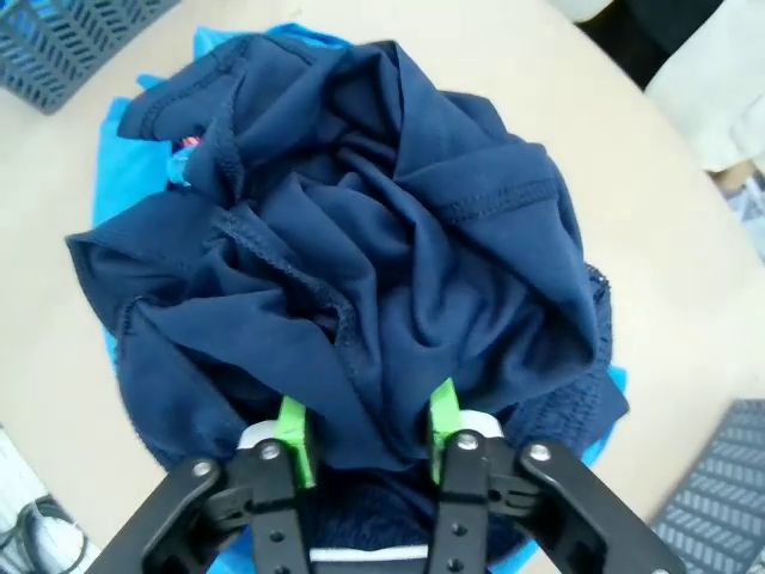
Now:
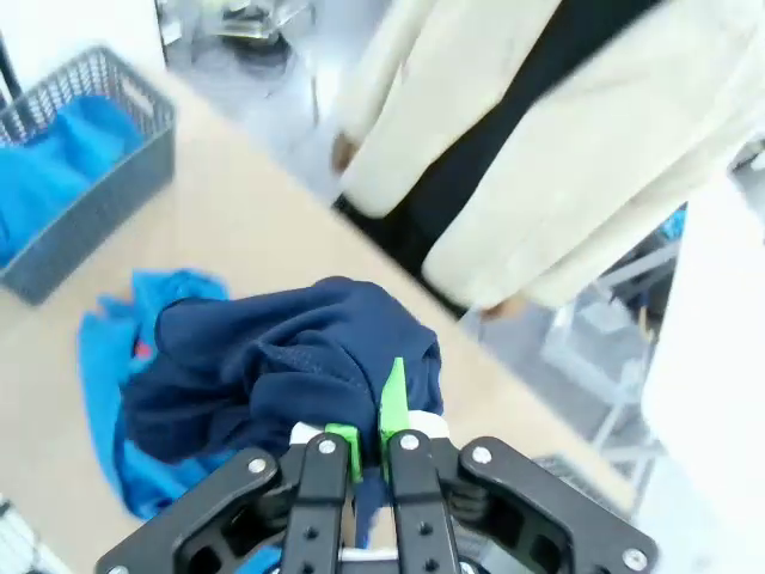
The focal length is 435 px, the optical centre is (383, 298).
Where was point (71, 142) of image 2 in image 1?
out of view
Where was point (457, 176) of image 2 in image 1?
out of view
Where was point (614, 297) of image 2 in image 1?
out of view
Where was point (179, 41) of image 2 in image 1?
out of view
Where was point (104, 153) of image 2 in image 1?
out of view
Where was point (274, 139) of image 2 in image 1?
out of view
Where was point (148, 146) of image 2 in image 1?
out of view
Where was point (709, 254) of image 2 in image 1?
out of view
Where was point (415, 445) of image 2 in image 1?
on the gripper
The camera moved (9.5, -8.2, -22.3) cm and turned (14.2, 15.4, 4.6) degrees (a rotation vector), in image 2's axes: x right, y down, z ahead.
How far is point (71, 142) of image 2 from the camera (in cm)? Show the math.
Same point in image 1: out of view, so can't triangulate
Depth ≈ 41.7 cm
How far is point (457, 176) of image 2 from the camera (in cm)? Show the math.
Same point in image 1: out of view, so can't triangulate
Depth ≈ 60.9 cm
